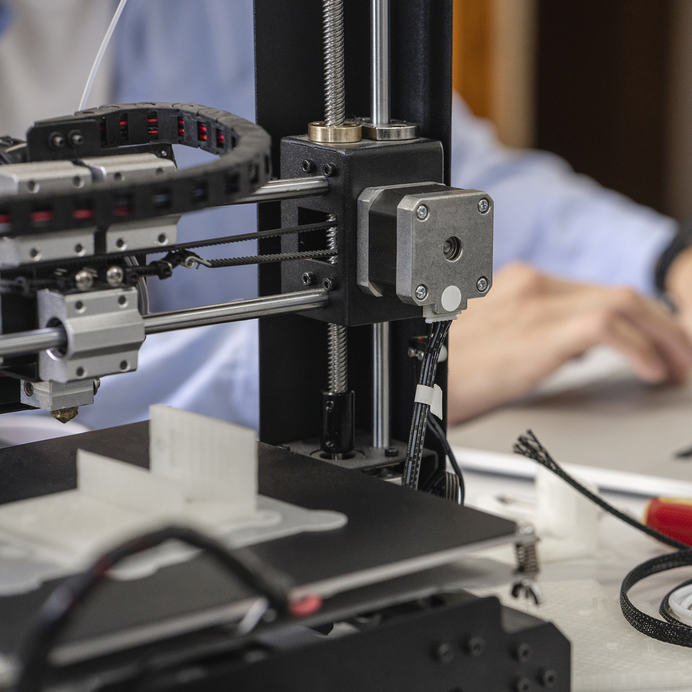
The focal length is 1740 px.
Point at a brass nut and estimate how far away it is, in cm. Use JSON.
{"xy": [334, 132], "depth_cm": 70.3}
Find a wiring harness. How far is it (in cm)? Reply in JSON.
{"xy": [423, 408], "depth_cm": 70.1}
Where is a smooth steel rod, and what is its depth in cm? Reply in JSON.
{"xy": [235, 310], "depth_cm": 66.4}
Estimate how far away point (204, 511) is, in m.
0.605
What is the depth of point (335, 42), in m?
0.703
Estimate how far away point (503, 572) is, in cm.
60.4
